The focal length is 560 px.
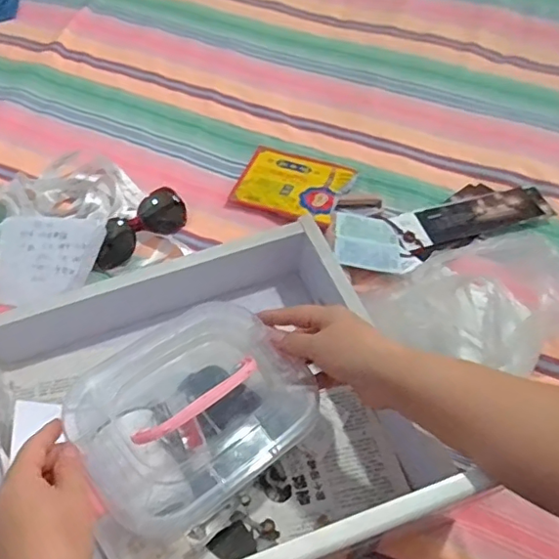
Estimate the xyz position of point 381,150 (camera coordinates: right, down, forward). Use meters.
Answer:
(0.137, -0.179, 0.789)

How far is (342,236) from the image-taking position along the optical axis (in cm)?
68.3

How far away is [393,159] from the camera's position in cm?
77.1

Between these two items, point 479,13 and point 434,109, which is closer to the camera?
point 434,109

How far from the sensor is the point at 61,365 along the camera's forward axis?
23.19 inches

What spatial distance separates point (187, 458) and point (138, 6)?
80.2 centimetres

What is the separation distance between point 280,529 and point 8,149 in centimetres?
60.1

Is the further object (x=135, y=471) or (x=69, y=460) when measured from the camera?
(x=135, y=471)

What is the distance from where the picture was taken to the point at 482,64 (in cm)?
87.8

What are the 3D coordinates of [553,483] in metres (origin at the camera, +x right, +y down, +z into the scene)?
(0.167, 0.126, 0.366)

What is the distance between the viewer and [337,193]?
0.730 m

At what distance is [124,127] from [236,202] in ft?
0.699

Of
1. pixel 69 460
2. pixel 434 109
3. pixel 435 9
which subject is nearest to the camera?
pixel 69 460

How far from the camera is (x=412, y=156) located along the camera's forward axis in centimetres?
77.9

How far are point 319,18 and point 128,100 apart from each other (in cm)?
37.1

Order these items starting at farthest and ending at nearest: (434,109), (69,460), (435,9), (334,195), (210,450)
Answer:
(435,9) > (434,109) > (334,195) > (210,450) > (69,460)

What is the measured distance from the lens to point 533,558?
530 millimetres

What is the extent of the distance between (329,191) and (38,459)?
48.7cm

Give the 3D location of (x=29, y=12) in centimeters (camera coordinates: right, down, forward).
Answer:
(-43.0, -45.9, 91.4)

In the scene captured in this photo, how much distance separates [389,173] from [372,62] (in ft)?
0.841

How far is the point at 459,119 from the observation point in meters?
0.834

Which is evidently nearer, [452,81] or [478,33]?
[452,81]

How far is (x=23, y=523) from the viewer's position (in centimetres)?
32.7
